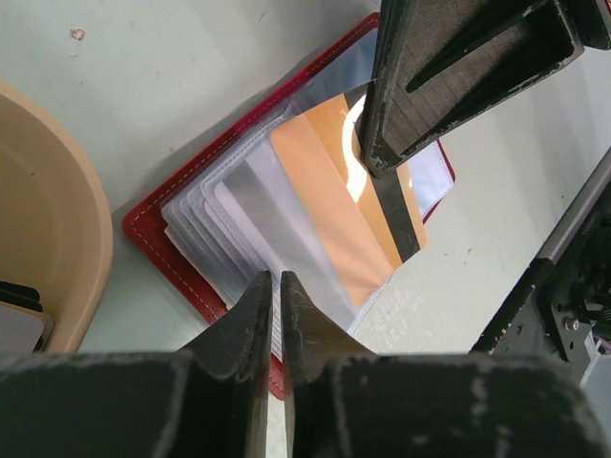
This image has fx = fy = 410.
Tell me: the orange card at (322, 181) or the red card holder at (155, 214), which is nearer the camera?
The red card holder is closer to the camera.
